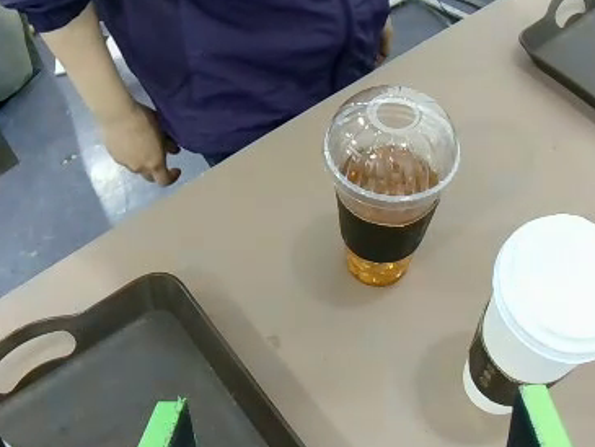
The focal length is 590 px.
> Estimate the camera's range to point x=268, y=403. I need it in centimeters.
approx. 41.8 centimeters
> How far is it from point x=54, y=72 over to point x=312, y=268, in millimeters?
approx. 1831 millimeters
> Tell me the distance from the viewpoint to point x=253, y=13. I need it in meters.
approx. 0.591 meters
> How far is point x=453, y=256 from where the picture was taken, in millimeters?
approx. 512 millimeters
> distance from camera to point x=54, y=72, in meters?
approx. 1.993 meters
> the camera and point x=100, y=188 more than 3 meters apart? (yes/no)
no
